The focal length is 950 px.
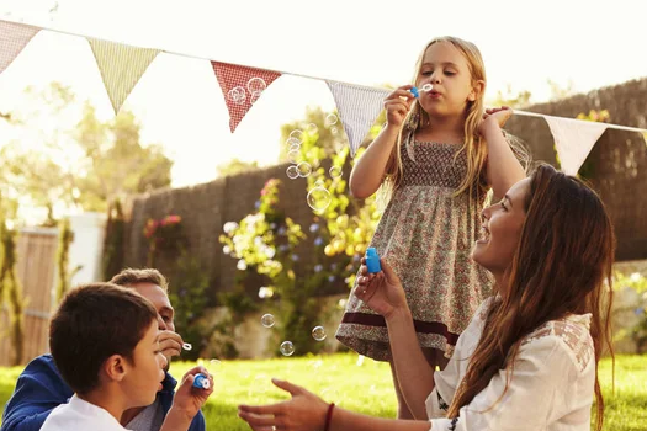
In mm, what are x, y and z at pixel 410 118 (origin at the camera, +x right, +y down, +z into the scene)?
(302, -334, 3295)

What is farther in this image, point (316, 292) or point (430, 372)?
point (316, 292)

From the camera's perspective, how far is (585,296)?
7.00ft

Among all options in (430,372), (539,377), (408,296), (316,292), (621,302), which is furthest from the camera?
(316,292)

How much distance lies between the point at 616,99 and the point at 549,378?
681 centimetres

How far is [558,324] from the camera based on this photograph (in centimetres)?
204

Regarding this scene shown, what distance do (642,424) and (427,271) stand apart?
176 cm

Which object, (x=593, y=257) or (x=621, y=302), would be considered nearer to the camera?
(x=593, y=257)

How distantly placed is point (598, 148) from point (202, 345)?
5943mm

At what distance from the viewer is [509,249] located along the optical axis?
7.40ft

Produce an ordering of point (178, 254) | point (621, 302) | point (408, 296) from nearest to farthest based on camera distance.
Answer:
point (408, 296), point (621, 302), point (178, 254)

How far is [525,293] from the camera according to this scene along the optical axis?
210cm

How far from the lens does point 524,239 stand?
216 centimetres

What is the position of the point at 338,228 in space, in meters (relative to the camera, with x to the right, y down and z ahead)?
(0.15, 0.13, 9.50)

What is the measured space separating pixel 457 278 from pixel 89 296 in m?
1.27

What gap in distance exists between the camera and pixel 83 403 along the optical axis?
2.21m

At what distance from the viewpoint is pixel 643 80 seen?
26.7ft

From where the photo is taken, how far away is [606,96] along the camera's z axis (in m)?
8.36

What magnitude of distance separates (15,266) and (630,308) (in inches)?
363

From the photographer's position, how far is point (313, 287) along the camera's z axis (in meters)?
10.2

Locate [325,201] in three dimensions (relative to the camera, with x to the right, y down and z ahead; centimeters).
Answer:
(1, -6, 402)

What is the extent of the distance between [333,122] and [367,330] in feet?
3.68

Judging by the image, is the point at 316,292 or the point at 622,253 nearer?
the point at 622,253
